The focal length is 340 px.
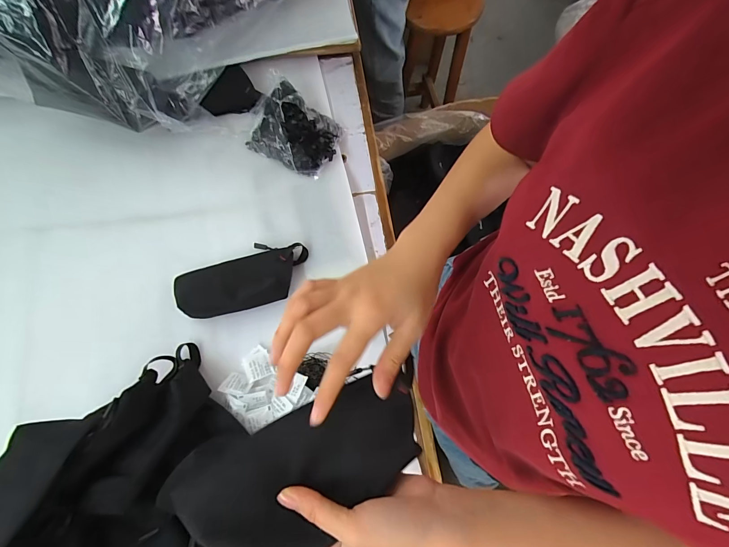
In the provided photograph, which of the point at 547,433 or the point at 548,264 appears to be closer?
the point at 548,264

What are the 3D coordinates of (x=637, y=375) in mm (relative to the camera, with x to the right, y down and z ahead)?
(140, 52, 172)

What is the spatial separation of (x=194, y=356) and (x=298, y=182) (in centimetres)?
33.7

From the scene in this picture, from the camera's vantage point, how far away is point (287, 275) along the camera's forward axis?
0.528m

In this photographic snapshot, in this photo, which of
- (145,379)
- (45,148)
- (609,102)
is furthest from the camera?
(45,148)

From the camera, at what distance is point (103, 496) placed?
0.384 meters

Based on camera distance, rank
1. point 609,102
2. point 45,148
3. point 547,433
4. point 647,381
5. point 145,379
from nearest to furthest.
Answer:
point 647,381
point 609,102
point 547,433
point 145,379
point 45,148

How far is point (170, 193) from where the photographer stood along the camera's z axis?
2.015 feet

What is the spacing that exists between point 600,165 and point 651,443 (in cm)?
14.8

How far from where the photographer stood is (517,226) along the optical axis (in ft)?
0.760

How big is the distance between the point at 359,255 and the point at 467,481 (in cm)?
37.8

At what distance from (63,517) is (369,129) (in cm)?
71.4

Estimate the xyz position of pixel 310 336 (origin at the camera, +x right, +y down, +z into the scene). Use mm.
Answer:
(-38, 44, 236)

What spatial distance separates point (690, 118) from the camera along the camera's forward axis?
0.159 m

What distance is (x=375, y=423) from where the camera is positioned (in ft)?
0.915

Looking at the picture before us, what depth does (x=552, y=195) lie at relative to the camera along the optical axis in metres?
0.211

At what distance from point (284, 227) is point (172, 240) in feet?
0.672

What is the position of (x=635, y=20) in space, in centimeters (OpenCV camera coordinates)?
(15.3, -14.2, 18.9)

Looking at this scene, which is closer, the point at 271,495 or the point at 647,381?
the point at 647,381

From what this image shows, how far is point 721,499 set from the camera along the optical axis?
147 mm

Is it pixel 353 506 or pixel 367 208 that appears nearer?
pixel 353 506

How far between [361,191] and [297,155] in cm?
13.2

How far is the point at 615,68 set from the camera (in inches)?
7.99
